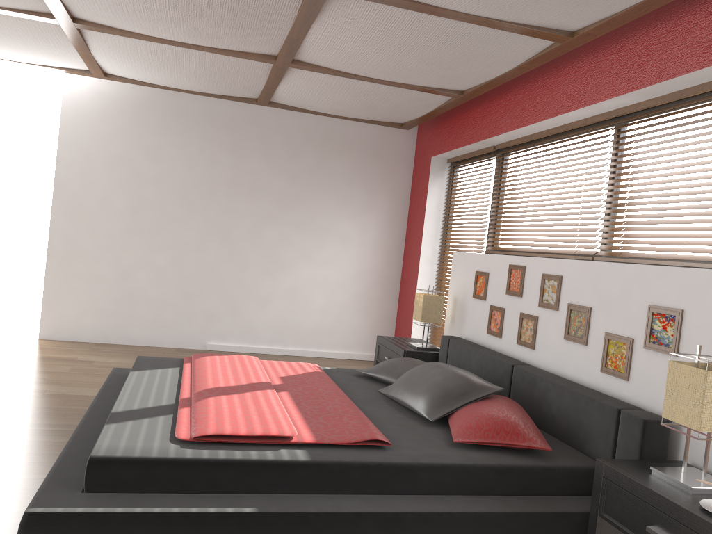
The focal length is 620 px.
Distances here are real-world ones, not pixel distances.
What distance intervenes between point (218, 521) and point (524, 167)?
139 inches

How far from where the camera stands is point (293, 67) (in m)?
4.36

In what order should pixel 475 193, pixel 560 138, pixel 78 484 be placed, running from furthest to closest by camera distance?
1. pixel 475 193
2. pixel 560 138
3. pixel 78 484

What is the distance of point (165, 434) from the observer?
8.00 ft

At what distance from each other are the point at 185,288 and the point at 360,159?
2160 mm

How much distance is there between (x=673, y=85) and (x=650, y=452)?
1.77m

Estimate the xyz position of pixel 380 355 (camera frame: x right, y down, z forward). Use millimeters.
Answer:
(205, 737, 5123)

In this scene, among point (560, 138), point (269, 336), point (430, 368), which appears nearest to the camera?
point (430, 368)

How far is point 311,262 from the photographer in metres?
6.22

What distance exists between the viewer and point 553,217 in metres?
4.24

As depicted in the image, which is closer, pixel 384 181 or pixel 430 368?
pixel 430 368

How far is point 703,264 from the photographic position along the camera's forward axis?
9.37ft

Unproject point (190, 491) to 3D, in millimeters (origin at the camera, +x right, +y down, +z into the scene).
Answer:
(-593, 808, 2216)

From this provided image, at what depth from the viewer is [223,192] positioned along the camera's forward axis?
19.6ft

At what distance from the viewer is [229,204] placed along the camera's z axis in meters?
5.99

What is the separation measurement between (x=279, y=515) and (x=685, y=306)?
6.07ft

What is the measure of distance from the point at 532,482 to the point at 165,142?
461 cm

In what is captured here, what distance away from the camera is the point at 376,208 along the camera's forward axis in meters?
6.36

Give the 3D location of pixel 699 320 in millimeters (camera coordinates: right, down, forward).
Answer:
(1403, 217, 2521)

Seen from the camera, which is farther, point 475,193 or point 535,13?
point 475,193

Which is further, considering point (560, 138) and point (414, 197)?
point (414, 197)

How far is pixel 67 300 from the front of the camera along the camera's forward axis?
567 cm

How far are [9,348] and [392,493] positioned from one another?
13.3ft
